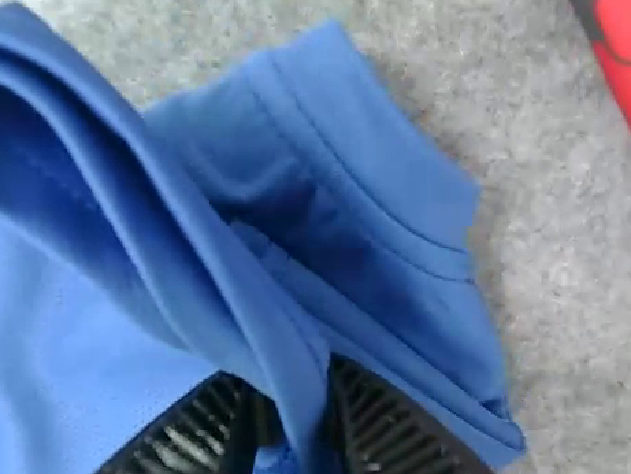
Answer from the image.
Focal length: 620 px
**Please report the distance between the lens and the spot at pixel column 507, row 271. I need it in inches. Tell me briefly.**
Around 6.6 inches.

**Does the spot at pixel column 248, row 418 lie farther from the camera than the spot at pixel column 214, row 86?**
No.

**Depth to the spot at pixel column 45, row 406, please. I need it in inches. Tell me briefly.**
It's 6.0 inches away.

**What's the distance between the spot at pixel column 45, row 406 and the spot at pixel column 529, row 2 (inches)? Tell me briefly.**
Estimated: 6.1 inches.

**So is the spot at pixel column 487, row 191 further from the camera than 3 inches, would you say?**
Yes.

**What's the camera's distance to the spot at pixel column 529, row 2 (inches)? Tell me briefly.**
That's 6.2 inches.

**Guess how far the spot at pixel column 372, row 103 is from the lens. I need it in inches. Tell me briefly.**
Roughly 5.7 inches from the viewpoint.

